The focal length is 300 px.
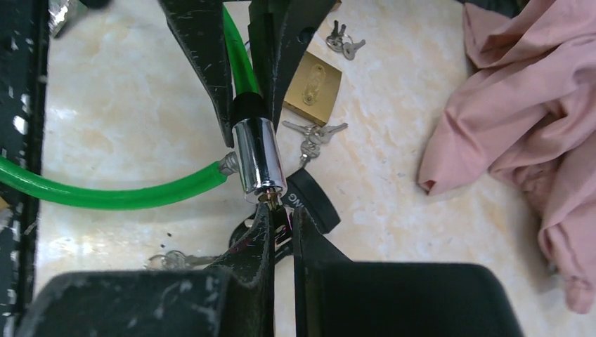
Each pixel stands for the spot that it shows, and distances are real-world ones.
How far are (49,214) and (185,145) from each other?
0.321 feet

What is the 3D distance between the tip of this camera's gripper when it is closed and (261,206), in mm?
17

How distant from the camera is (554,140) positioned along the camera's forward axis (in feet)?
1.101

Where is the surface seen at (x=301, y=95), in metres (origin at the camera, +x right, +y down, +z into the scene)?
(0.003, -0.071, 0.285)

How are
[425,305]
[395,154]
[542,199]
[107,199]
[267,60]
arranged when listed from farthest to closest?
[542,199] → [395,154] → [107,199] → [267,60] → [425,305]

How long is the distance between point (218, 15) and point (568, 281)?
43.2cm

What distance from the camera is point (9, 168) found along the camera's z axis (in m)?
0.173

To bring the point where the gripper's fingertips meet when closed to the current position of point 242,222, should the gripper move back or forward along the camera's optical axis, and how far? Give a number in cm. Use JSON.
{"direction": "forward", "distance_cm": 8.8}

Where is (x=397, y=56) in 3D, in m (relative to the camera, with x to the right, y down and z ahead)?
(0.125, -0.144, 0.382)

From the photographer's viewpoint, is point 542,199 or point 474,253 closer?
point 474,253

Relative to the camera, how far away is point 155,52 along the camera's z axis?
252mm

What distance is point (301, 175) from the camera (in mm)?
247

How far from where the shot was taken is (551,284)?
1.275 ft

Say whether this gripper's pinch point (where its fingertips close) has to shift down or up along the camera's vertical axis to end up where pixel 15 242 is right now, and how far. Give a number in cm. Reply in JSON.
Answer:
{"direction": "down", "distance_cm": 2.3}

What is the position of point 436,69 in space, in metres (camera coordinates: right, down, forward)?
(0.187, -0.137, 0.409)

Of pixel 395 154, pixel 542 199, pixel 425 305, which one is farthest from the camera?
pixel 542 199

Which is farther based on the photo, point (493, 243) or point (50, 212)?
point (493, 243)

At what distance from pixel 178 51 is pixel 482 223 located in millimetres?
381

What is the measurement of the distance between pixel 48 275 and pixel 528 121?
465 millimetres

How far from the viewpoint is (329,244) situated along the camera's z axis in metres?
0.097

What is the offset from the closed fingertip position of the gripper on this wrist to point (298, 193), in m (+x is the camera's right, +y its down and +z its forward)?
(0.004, -0.002, 0.093)

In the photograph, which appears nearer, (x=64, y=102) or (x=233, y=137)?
(x=233, y=137)

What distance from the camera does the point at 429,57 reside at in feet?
1.351

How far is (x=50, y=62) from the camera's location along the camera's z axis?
8.55 inches

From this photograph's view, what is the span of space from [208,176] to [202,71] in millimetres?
64

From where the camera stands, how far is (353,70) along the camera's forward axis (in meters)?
0.343

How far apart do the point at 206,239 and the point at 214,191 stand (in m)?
0.037
